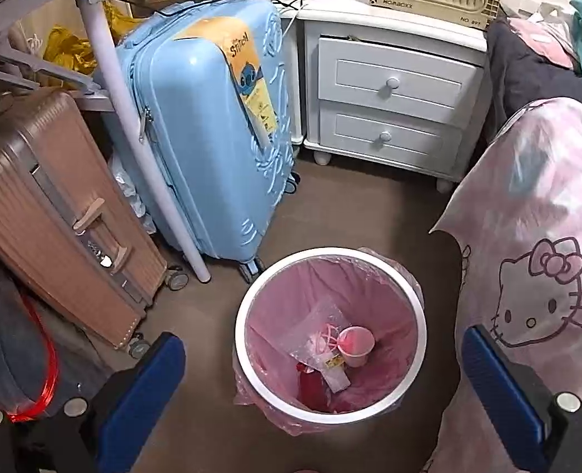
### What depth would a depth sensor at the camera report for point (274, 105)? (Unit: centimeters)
68.6 cm.

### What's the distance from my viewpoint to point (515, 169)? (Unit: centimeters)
42.2 cm.

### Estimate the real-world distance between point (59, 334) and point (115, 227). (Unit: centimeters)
23.0 cm.

